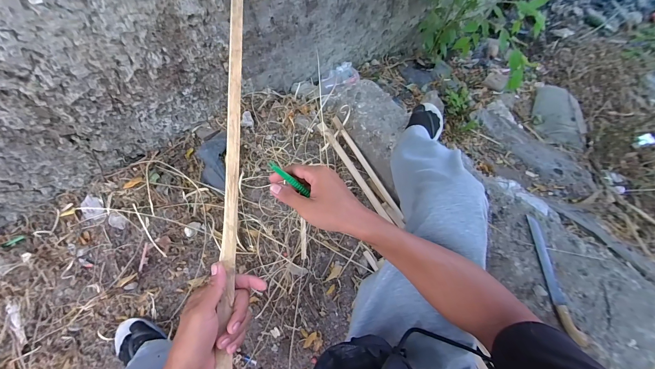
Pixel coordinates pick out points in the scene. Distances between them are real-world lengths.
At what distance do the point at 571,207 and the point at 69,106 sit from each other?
1.539 m

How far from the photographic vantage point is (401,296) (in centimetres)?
44.7

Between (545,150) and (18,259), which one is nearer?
(18,259)

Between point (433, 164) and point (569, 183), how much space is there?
3.076ft

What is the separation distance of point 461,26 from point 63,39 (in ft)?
4.739

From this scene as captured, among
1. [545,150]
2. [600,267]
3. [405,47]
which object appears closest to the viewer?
[600,267]

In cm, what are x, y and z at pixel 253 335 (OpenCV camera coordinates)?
(-20.3, 41.2, 75.3)

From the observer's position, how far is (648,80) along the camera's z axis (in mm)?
1864

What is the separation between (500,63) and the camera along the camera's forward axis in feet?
5.284

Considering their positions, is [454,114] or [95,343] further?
[454,114]

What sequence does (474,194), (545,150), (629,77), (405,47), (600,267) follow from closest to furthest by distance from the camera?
(474,194) → (600,267) → (545,150) → (405,47) → (629,77)

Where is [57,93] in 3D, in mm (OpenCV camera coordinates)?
(-549, -185, 563)

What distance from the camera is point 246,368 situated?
0.726m

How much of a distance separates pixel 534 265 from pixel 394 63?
1.020 meters

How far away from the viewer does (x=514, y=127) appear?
1240 millimetres

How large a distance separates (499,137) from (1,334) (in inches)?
67.55

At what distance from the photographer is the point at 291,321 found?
2.502 feet

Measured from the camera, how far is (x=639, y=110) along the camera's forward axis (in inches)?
66.96

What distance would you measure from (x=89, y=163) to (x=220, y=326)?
0.678 m

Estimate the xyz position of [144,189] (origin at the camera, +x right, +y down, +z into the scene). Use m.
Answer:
(-0.525, 0.015, 0.791)

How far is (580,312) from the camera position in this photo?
70.7 centimetres

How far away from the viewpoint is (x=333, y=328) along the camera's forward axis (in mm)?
773

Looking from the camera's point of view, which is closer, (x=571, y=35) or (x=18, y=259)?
(x=18, y=259)
